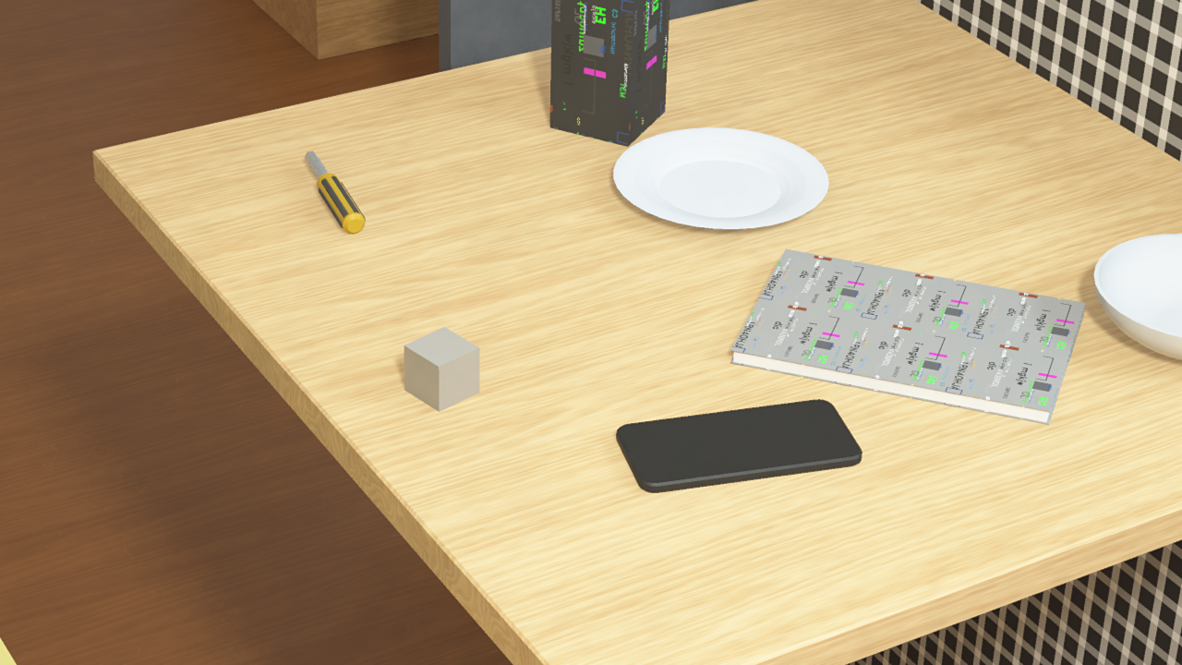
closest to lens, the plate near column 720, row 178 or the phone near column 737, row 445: The phone
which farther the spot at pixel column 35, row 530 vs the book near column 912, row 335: The spot at pixel column 35, row 530
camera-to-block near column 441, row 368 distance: 1.68 metres
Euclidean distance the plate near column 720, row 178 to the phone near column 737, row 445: 0.38 metres
